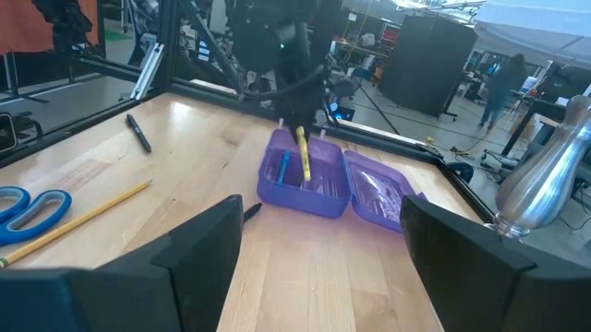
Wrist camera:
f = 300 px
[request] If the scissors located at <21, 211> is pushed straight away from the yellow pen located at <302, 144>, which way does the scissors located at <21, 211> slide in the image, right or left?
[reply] left
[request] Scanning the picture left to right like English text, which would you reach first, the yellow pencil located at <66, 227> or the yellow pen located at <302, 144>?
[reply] the yellow pencil
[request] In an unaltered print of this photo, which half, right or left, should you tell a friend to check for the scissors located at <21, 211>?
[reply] left
